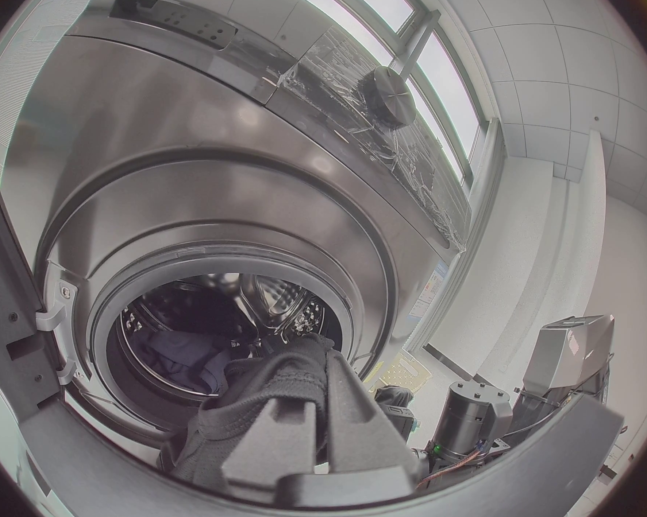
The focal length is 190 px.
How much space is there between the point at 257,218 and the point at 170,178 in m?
0.068

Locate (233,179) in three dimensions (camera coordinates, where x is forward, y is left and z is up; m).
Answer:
(0.116, 0.062, 0.054)

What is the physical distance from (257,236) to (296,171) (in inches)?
2.28

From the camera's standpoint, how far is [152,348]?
25.4 centimetres

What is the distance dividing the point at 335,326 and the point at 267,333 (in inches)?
14.96

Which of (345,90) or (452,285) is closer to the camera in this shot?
(345,90)

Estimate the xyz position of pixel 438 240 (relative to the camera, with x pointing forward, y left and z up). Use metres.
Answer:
(0.254, -0.168, 0.025)

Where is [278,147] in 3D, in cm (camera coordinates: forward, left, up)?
(11.6, 3.0, 7.6)

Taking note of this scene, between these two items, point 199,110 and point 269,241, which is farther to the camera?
point 269,241

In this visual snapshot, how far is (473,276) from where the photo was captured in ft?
6.016

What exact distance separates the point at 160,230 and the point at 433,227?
294 mm

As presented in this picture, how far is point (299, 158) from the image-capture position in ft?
0.412

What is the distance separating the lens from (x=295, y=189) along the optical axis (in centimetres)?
14.0

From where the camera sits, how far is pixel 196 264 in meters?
0.121

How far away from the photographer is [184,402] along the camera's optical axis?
0.214m

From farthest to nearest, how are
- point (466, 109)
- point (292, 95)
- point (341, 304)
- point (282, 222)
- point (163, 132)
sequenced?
point (466, 109) → point (341, 304) → point (282, 222) → point (292, 95) → point (163, 132)

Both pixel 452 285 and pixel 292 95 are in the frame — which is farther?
pixel 452 285

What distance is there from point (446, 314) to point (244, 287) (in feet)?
7.540

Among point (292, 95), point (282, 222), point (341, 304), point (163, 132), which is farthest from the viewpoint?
point (341, 304)

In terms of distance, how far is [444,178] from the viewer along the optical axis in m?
0.215

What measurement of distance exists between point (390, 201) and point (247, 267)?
0.147m

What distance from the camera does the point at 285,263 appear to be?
0.157m

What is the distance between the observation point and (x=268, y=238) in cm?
14.8
